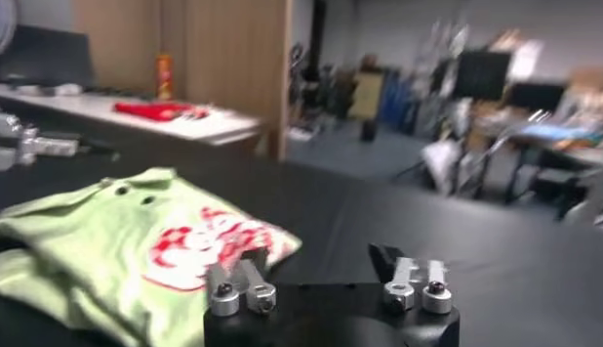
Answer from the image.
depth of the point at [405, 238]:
36.6 centimetres
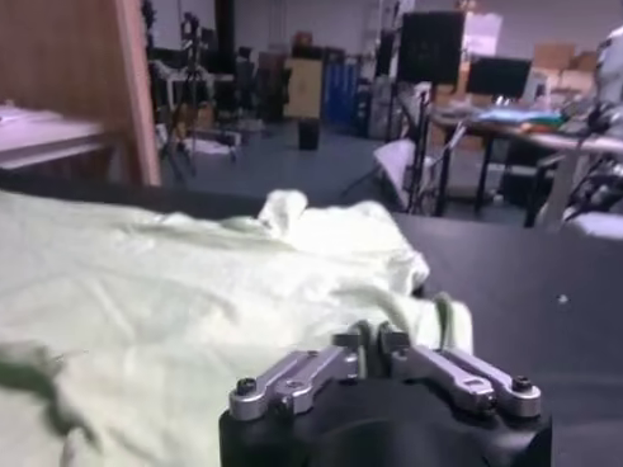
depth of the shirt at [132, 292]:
31.6 centimetres
